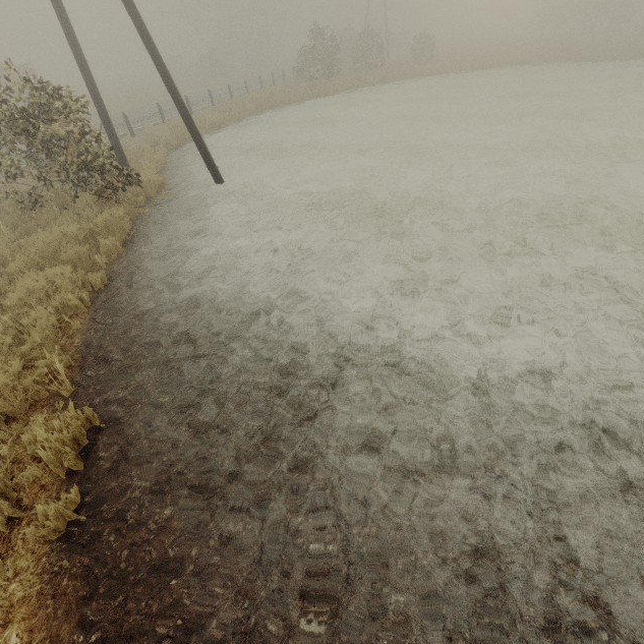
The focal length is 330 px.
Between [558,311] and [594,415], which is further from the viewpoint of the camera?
[558,311]

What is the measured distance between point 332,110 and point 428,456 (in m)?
21.0

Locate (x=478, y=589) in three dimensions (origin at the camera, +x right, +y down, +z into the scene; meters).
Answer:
(1.15, 1.97, 2.40)

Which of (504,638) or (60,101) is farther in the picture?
(60,101)

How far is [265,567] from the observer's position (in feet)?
8.52

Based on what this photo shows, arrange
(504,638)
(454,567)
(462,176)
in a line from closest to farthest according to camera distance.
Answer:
(504,638) < (454,567) < (462,176)

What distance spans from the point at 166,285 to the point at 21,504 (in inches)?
146

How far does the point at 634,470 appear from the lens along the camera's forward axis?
2.97 metres

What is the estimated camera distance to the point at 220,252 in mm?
6758

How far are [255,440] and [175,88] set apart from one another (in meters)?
9.71

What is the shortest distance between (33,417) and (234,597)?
9.73 feet

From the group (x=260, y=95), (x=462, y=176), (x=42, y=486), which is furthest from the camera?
(x=260, y=95)

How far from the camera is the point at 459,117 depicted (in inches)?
592

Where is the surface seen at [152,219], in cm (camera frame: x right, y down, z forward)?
(-436, -264, 835)

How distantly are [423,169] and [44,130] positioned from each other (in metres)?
9.53

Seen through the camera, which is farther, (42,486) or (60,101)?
(60,101)

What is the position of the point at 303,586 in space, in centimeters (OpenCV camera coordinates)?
(-14, 202, 249)

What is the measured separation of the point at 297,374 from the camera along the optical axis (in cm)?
410

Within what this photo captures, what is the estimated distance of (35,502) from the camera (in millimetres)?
3112

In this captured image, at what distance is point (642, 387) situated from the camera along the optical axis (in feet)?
12.0

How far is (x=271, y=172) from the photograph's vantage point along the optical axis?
10.8 metres
